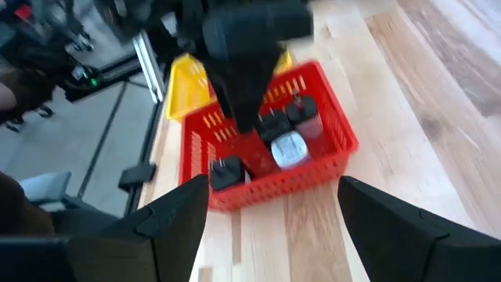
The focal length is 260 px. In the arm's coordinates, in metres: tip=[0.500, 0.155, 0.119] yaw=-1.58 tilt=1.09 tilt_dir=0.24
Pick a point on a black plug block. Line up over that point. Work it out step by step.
Black plug block: pixel (228, 173)
Spot straight below the gripper: (332, 257)
Offset right in the picture ≈ -0.073 m
Offset up in the picture ≈ 0.069 m
Picture right, in the arm's axes = (cos(yaw), sin(yaw)) = (cos(-1.58), sin(-1.58)) = (-0.009, -1.000)
Picture up, in the arm's axes = (-sin(yaw), cos(yaw)) = (1.000, -0.009)
Move = offset right × picture right + offset up × picture up = -0.073 × (-0.009, -1.000) + 0.069 × (1.000, -0.009) = (0.070, 0.072) m
New position = tip + move = (0.500, 0.155) + (0.070, 0.072) = (0.570, 0.227) m
Distance to move = √(0.070² + 0.072²) = 0.100 m
Already lined up (within 0.02 m)? 0.100 ≥ 0.02, so no
